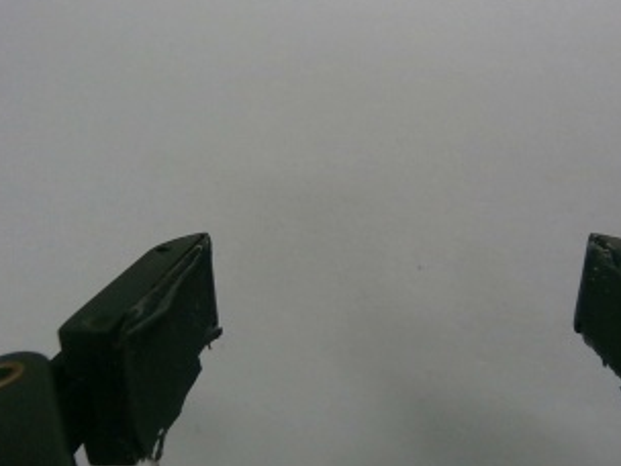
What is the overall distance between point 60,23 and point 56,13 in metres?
0.013

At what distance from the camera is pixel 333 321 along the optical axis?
0.153 meters

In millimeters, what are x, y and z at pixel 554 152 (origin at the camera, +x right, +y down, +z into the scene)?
(113, -37, 195)

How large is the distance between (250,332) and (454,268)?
0.077 metres

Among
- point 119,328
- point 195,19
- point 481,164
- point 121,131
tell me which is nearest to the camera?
point 119,328

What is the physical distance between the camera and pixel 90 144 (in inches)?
8.24

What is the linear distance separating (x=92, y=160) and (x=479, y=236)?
0.167m

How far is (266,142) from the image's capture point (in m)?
0.205

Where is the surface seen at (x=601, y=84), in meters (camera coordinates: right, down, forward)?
(0.156, -0.080, 0.222)

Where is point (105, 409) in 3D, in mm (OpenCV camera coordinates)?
(-30, 26, 69)

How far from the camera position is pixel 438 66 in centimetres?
23.5

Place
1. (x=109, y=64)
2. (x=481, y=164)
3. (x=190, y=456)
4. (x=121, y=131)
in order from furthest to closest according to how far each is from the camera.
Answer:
(x=109, y=64) → (x=121, y=131) → (x=481, y=164) → (x=190, y=456)

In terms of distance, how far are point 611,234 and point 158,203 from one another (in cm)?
18.4

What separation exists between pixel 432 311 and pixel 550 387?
4.4 centimetres

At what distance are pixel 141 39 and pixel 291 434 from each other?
0.229m

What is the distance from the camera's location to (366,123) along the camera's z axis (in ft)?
0.689

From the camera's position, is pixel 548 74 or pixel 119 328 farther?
pixel 548 74

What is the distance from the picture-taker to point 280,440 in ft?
0.432

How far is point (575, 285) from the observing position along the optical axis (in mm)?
156

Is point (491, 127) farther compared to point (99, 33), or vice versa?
point (99, 33)

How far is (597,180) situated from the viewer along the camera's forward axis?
7.24 inches

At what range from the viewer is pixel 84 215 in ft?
0.607

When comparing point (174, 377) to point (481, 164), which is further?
point (481, 164)
